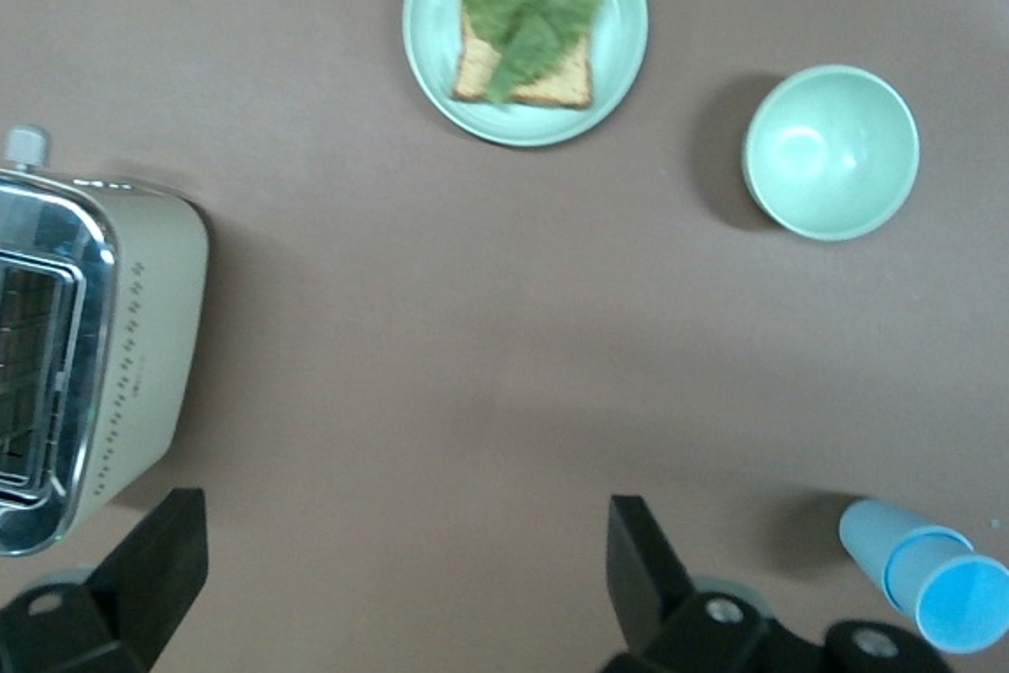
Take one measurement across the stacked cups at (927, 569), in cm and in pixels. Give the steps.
Actual size ~ 7.6 cm
Opposite edges: (898, 610), (955, 531)
Apparent size = sqrt((955 - 898)**2 + (610 - 531)**2) = 97 px
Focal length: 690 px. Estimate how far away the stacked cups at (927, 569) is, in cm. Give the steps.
Distance from the camera = focal length * actual size / apparent size = 690 * 7.6 / 97 = 54.1 cm
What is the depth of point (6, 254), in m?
0.425
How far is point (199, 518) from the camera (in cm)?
14.8
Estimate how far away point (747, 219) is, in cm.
59.4
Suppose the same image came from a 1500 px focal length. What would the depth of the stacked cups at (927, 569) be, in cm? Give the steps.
Distance from the camera = focal length * actual size / apparent size = 1500 * 7.6 / 97 = 117.5 cm
